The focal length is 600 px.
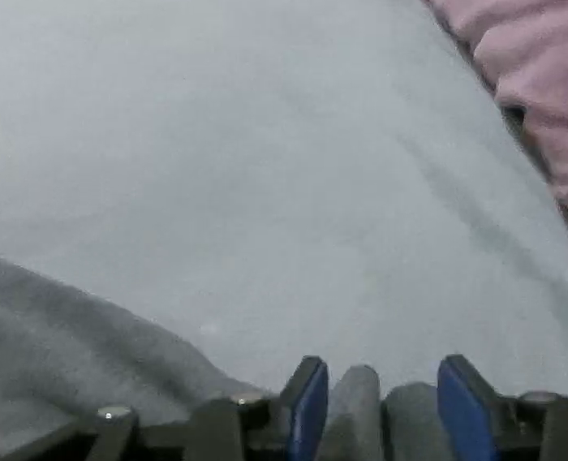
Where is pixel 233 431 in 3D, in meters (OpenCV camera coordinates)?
(-0.008, 0.029, 0.085)

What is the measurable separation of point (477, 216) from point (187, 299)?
0.14m

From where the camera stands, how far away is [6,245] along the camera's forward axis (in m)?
0.28

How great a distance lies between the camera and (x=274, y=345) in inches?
8.89

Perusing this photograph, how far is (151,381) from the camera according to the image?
18.8cm

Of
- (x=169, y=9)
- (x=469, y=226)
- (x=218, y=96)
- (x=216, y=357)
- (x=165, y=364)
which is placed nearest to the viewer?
(x=165, y=364)

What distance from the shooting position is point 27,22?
0.52 metres

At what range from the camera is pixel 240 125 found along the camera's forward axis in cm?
34.9

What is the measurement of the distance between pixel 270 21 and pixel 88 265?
299 mm

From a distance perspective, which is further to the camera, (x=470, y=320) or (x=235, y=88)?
(x=235, y=88)

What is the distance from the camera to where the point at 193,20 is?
1.616 feet

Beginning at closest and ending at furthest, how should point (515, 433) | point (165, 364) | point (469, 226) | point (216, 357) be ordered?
1. point (515, 433)
2. point (165, 364)
3. point (216, 357)
4. point (469, 226)

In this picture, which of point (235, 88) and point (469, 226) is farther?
point (235, 88)

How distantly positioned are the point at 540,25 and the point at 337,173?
13.0cm

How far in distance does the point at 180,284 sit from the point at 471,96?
0.22 metres

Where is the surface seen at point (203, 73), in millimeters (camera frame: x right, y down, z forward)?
(-58, -108, 408)

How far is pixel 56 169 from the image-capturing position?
324 mm

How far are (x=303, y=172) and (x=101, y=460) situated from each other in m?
0.24

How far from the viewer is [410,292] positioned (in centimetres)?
24.2

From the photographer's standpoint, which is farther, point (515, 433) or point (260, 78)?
point (260, 78)

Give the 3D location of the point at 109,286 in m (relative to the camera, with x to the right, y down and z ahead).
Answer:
(-0.076, 0.024, 0.254)

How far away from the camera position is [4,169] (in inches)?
12.88

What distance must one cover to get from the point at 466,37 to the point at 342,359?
0.915 feet
